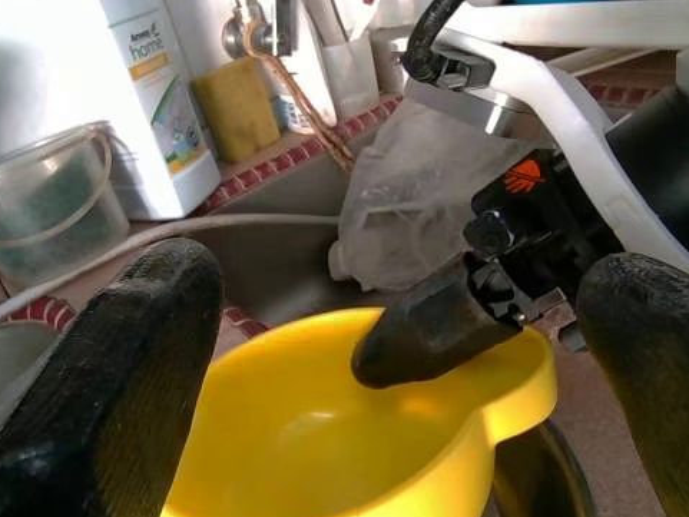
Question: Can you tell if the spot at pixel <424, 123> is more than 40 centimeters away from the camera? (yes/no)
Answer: yes

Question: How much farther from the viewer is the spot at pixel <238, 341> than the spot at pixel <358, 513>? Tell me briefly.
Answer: The spot at pixel <238, 341> sits 18.5 centimeters further back.

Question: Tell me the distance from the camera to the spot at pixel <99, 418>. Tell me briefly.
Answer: Approximately 6.0 centimeters.

